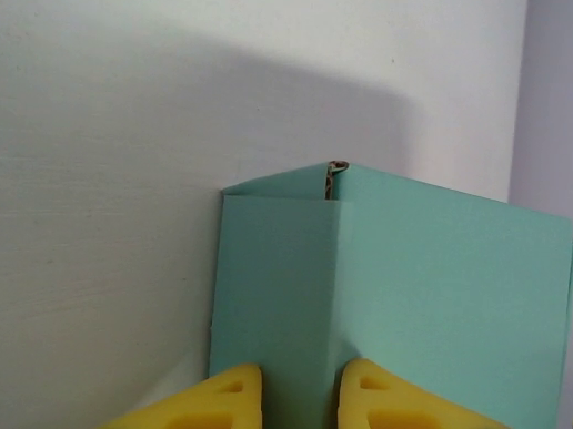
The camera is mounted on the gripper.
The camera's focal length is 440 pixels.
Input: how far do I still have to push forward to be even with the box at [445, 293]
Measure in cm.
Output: 2.6 centimetres
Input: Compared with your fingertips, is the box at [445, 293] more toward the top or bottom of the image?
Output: top
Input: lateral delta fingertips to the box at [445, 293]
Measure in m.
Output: right 0.037 metres
